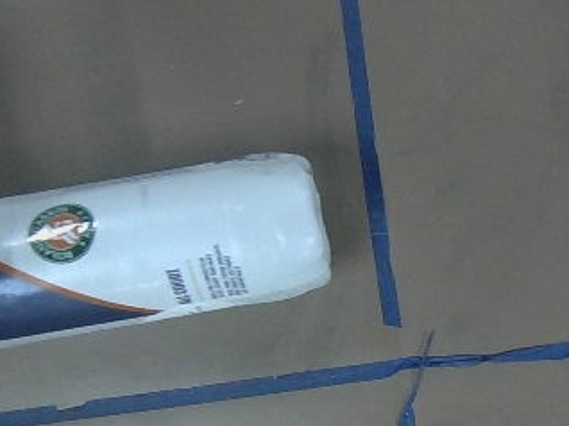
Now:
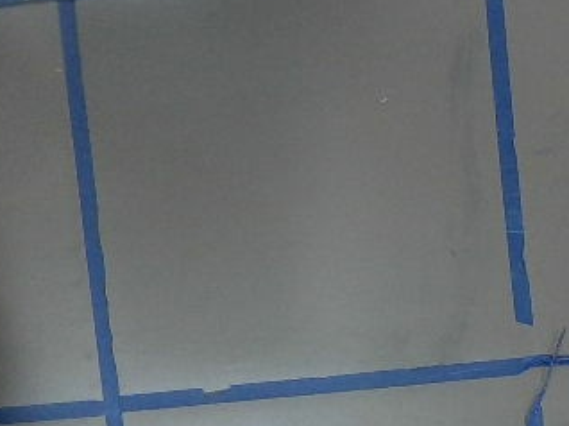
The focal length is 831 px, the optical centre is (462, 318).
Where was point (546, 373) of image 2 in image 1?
[416, 374]
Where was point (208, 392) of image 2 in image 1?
[62, 410]
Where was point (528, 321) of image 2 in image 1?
[396, 323]
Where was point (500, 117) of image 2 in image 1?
[359, 118]
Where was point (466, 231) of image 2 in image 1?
[329, 235]
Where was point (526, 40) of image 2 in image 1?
[384, 41]
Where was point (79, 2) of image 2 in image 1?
out of view
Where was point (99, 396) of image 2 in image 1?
out of view
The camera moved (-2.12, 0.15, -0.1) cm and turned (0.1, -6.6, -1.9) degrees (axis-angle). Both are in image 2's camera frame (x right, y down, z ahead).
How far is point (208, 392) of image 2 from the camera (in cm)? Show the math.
Same point in image 1: (62, 410)
Lens distortion: small
Without the rotation = (62, 410) rotated by (-0.1, 6.6, 1.9) degrees = (171, 396)
Parallax in x = 171 - 208 = -37 px
Pixels from centre = 171 - 462 = -291 px
Depth = (focal length * move right - pixels from centre * move ahead) / parallax = (831 * (-2.12) - (-291) * (-0.1)) / (-37) = (-1761.72 - 29.1) / (-37) = -1790.82 / (-37) = 48.4 cm
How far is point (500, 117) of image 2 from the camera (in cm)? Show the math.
Same point in image 1: (359, 118)
Lens distortion: small
Without the rotation = (359, 118) rotated by (-0.1, 6.6, 1.9) degrees = (462, 119)
Parallax in x = 462 - 500 = -38 px
Pixels from centre = 462 - 462 = 0 px
Depth = (focal length * move right - pixels from centre * move ahead) / parallax = (831 * (-2.12) - 0 * (-0.1)) / (-38) = (-1761.72 - 0) / (-38) = -1761.72 / (-38) = 46.4 cm
